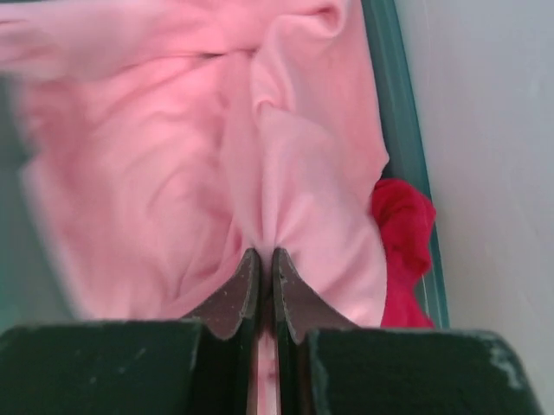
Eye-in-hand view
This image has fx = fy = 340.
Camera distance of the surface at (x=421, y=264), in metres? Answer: Along the camera's viewing axis, the surface at (x=421, y=264) is 0.216 m out.
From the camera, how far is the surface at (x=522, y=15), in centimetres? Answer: The camera sees the surface at (x=522, y=15) at a depth of 16.5 cm.
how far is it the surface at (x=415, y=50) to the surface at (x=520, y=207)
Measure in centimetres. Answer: The vector from the surface at (x=415, y=50) to the surface at (x=520, y=207) has a length of 12.2 cm.
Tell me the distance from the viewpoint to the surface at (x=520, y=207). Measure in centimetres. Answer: The camera is separated from the surface at (x=520, y=207) by 18.0 cm.
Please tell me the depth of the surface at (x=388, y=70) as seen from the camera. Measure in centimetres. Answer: The z-distance from the camera to the surface at (x=388, y=70) is 24.3 cm.
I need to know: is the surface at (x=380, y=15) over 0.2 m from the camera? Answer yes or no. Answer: yes
